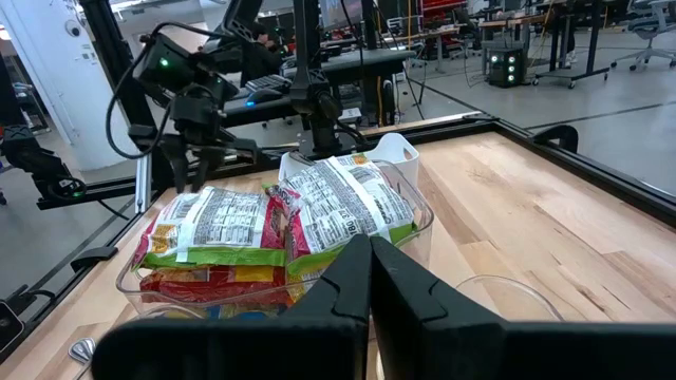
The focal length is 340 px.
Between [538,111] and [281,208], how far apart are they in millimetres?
4237

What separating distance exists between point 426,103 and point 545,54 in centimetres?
214.4

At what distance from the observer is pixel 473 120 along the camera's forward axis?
0.785 metres

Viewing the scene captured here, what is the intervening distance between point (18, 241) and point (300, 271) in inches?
139.75

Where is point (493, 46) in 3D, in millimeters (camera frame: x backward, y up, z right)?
(-4979, 2121, 2261)

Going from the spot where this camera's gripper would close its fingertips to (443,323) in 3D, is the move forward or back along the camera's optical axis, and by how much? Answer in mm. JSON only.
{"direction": "back", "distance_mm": 53}

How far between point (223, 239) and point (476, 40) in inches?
240.77

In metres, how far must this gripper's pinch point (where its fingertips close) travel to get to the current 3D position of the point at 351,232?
0.151

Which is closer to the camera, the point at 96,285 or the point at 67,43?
the point at 96,285

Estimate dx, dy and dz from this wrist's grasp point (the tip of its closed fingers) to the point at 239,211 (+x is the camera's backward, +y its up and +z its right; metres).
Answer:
(-0.180, 0.002, -0.094)

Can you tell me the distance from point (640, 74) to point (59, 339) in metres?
6.142

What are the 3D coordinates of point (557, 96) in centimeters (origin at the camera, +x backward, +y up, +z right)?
(-415.4, 116.7, 266.3)

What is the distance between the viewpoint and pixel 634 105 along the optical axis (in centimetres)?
350.0

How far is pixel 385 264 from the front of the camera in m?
0.082

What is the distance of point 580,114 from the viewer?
137.60 inches

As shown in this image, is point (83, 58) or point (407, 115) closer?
point (83, 58)

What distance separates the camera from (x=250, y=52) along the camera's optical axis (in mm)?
569

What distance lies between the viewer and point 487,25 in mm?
5031

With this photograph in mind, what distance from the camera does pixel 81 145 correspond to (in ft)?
11.820

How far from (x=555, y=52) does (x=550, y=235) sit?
5.535m

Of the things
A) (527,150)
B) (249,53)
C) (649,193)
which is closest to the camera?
(649,193)

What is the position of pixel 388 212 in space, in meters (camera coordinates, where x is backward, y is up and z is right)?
(-0.270, -0.016, 0.039)

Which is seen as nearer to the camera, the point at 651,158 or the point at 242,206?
the point at 242,206

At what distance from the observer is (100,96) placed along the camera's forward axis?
11.465ft

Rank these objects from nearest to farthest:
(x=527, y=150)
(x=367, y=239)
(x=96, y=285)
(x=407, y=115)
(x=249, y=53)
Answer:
(x=367, y=239) < (x=96, y=285) < (x=249, y=53) < (x=527, y=150) < (x=407, y=115)

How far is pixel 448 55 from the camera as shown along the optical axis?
560.1 cm

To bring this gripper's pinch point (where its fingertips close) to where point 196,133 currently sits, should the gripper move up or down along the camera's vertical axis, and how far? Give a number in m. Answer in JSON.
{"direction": "up", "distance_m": 0.105}
